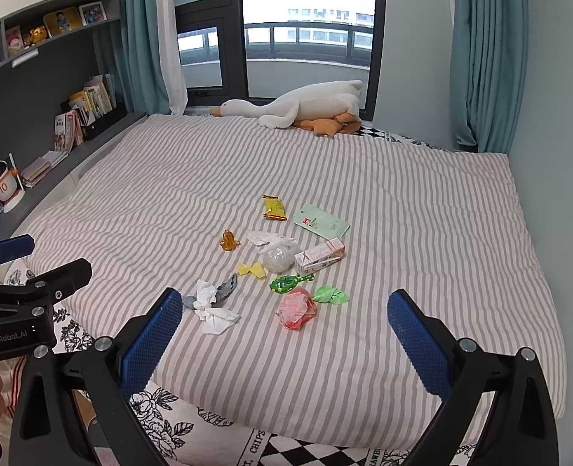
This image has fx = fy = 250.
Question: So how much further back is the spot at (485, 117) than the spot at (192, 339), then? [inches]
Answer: 11.4

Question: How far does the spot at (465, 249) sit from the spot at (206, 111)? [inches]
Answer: 58.3

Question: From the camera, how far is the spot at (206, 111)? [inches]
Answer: 53.4

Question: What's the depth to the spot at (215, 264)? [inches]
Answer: 24.0

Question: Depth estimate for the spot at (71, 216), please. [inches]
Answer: 26.6

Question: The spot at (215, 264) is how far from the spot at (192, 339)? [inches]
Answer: 8.3

